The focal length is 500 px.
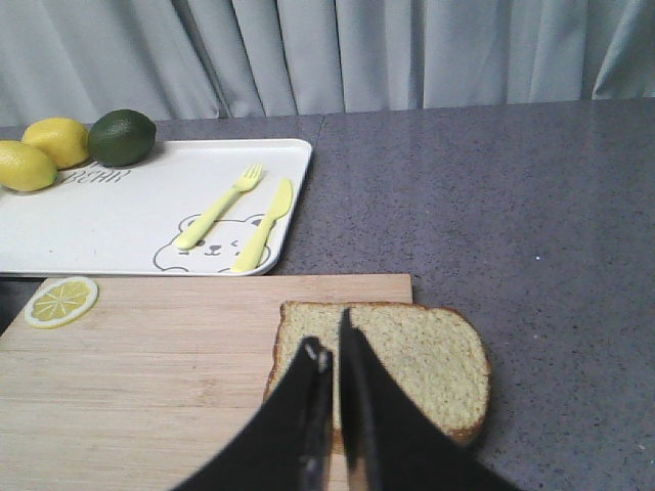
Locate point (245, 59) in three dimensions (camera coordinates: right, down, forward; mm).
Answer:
(-112, -246, 715)

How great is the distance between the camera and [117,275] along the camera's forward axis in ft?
1.52

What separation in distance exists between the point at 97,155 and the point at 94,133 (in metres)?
0.03

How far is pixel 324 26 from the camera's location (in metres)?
0.67

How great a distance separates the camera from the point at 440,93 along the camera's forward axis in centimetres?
71.3

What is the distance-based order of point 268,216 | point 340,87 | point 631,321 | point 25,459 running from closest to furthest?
1. point 25,459
2. point 631,321
3. point 268,216
4. point 340,87

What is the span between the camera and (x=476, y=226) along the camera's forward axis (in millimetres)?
494

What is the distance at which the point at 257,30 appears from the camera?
2.220 ft

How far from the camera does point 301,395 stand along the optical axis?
85 mm

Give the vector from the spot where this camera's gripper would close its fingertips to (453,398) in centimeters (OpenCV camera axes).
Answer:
(7.5, 6.8, 19.0)

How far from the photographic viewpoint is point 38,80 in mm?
769

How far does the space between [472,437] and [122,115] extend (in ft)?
1.78

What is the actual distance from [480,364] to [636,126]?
463 mm

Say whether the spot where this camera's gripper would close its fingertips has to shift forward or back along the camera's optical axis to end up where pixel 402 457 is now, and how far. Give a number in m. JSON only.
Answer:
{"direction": "back", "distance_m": 0.049}

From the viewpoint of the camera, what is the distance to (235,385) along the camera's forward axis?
0.35 meters

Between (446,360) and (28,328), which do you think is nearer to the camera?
(446,360)

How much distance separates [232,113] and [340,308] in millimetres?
482

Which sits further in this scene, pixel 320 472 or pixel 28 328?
pixel 28 328

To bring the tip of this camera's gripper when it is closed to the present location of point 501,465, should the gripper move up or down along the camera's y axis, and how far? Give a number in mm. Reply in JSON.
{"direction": "down", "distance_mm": 108}

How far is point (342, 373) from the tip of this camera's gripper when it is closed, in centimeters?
1.9

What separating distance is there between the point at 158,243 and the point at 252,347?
0.20 m

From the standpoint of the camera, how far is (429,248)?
47.4 cm

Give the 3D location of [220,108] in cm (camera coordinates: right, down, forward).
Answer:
(-15.6, -18.8, 76.1)

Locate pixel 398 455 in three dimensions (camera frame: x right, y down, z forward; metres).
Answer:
(0.010, 0.030, 0.068)

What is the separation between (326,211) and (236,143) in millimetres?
198

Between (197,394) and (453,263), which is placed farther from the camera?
(453,263)

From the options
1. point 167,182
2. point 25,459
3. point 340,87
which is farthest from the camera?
point 340,87
